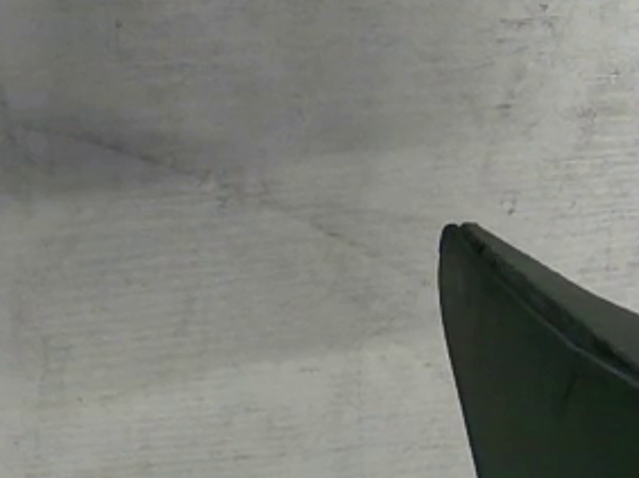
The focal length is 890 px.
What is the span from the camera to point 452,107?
0.178 metres

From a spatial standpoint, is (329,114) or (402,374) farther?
(402,374)

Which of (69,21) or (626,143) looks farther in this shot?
(626,143)

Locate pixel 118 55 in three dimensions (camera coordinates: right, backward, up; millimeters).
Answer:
(-35, -152, 32)

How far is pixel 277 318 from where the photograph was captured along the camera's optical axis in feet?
0.645

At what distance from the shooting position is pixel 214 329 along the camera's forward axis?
0.193m

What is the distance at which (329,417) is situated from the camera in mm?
219

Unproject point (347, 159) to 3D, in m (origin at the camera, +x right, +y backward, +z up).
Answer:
(0.005, -0.178, 0.016)

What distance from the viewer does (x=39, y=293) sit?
0.175 metres

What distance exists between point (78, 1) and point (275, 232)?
63 mm

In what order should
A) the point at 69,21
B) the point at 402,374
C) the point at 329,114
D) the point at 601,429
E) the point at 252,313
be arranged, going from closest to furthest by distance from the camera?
the point at 601,429
the point at 69,21
the point at 329,114
the point at 252,313
the point at 402,374

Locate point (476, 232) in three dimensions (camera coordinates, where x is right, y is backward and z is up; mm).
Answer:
(23, -139, 1)

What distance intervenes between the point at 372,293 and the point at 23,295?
0.075m

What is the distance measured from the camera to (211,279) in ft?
0.608

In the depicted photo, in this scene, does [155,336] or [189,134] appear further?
[155,336]

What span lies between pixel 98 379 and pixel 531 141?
104mm

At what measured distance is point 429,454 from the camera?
0.237 m

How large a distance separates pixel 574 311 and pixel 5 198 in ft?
0.341

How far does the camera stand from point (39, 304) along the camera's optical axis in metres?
0.177

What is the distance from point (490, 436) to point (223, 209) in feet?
0.237

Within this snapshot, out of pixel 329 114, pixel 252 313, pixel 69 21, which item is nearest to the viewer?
pixel 69 21

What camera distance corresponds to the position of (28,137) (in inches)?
6.10

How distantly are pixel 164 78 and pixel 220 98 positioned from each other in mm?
12
